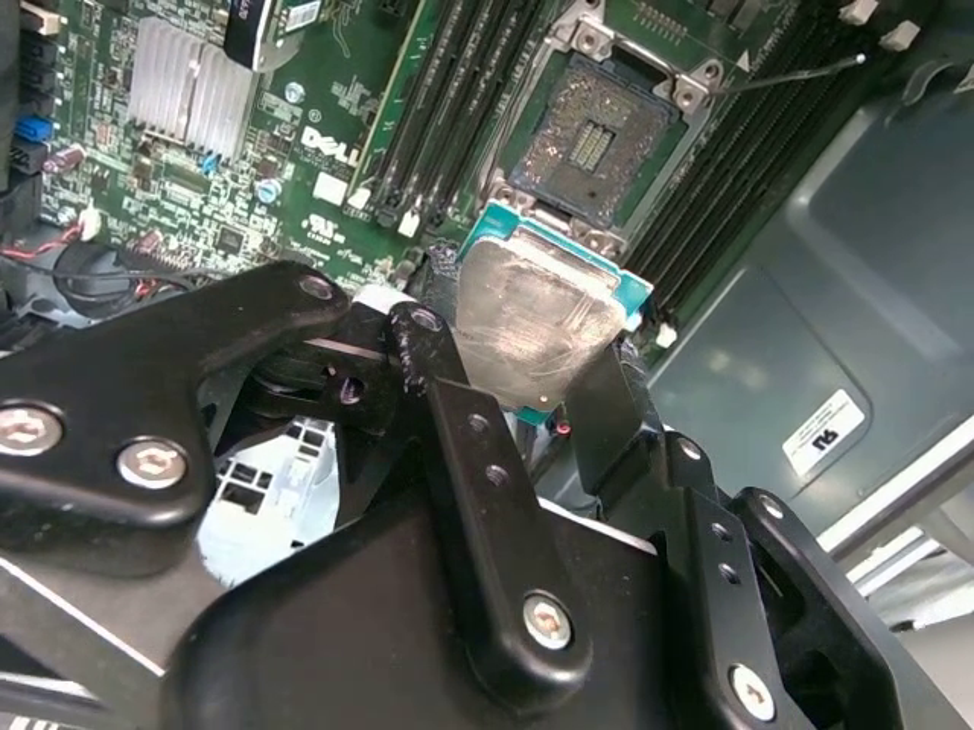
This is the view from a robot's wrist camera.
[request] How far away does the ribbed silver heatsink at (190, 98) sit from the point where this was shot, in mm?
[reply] 243 millimeters
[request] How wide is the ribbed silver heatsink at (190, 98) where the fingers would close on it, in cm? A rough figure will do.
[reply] 5 centimeters
